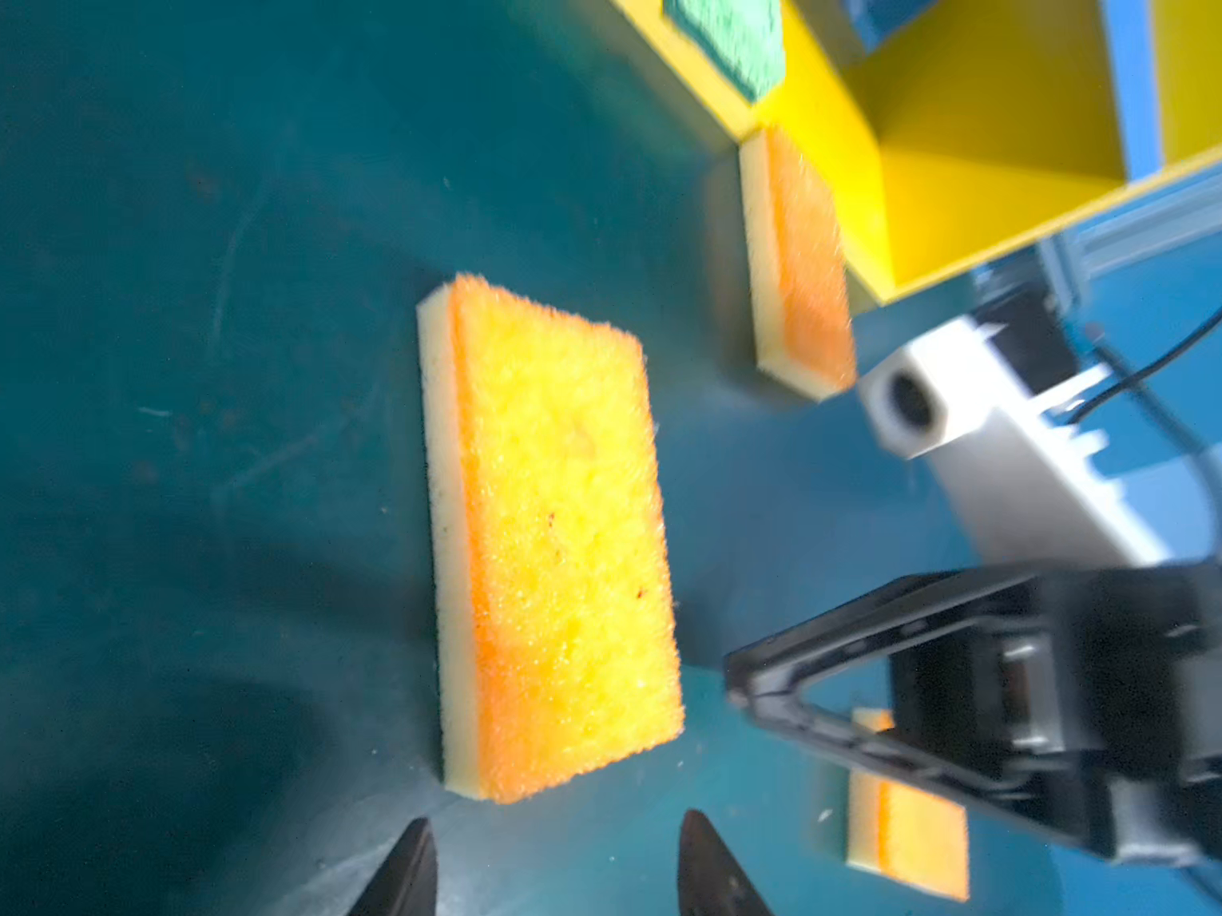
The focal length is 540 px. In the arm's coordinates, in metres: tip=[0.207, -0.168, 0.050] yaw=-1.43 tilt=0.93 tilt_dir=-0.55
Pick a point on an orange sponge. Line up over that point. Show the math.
Orange sponge: pixel (906, 823)
Going straight down, the gripper lands at: (435, 792)
Offset right in the picture: about 0.246 m
Offset up in the picture: about -0.049 m
Picture right, in the arm's axes = (cos(yaw), sin(yaw)) = (cos(-1.43), sin(-1.43)) = (0.140, -0.990)
Picture up, in the arm's axes = (-sin(yaw), cos(yaw)) = (0.990, 0.140)
Move = offset right * picture right + offset up * picture up = 0.246 * (0.140, -0.990) + (-0.049) * (0.990, 0.140) = (-0.014, -0.250) m
New position = tip + move = (0.207, -0.168) + (-0.014, -0.250) = (0.193, -0.418) m
Distance to move = sqrt((-0.014)^2 + (-0.250)^2) = 0.250 m
Lined up before moving (within 0.02 m)? 0.250 >= 0.02, so no
